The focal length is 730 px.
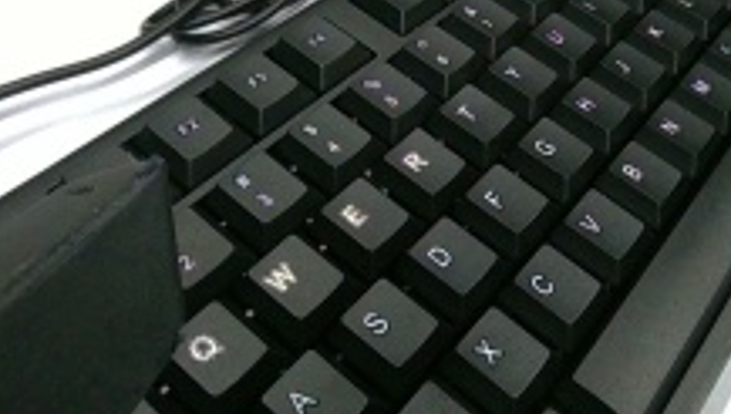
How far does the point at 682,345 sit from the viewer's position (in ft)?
0.455

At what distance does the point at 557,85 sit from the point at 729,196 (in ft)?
0.159

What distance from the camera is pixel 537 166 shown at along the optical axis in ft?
0.527

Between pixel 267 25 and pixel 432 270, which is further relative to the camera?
pixel 267 25

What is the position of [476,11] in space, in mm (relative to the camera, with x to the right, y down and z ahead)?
(29, -51, 187)

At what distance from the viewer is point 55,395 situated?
0.074 meters

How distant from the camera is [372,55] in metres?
0.181

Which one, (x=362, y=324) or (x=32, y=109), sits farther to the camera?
(x=32, y=109)

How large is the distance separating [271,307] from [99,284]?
0.062m

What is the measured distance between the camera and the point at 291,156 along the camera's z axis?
0.530ft

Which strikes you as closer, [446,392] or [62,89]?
[446,392]

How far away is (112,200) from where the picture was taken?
8.2cm

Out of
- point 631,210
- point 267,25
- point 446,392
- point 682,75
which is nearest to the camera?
point 446,392

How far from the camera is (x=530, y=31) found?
0.191 metres

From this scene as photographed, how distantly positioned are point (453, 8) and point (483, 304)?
86mm

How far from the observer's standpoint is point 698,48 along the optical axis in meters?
0.190

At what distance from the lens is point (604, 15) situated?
19.0 centimetres

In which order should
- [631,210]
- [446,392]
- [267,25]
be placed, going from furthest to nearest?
[267,25] → [631,210] → [446,392]

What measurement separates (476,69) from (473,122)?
0.068 ft

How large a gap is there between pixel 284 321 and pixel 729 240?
0.095m

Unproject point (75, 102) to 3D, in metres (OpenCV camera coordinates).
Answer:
(-0.071, -0.026, 0.192)

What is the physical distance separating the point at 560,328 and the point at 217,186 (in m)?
0.073

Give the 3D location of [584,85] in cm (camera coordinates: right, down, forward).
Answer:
(5.4, -3.0, 17.4)
